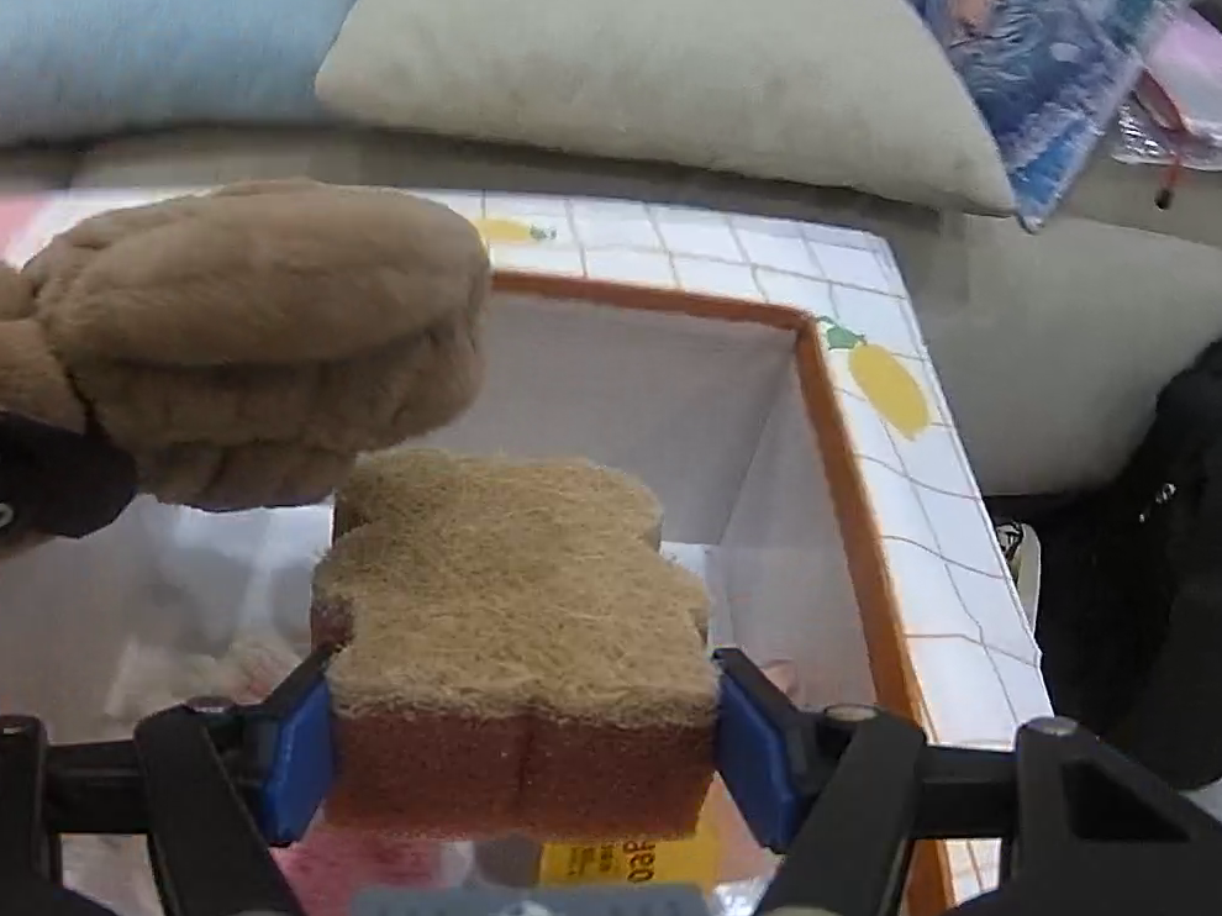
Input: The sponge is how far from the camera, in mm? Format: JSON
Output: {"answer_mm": 136}
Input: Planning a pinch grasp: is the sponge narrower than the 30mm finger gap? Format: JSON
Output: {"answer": false}
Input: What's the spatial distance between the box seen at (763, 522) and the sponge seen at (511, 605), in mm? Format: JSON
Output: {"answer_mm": 174}
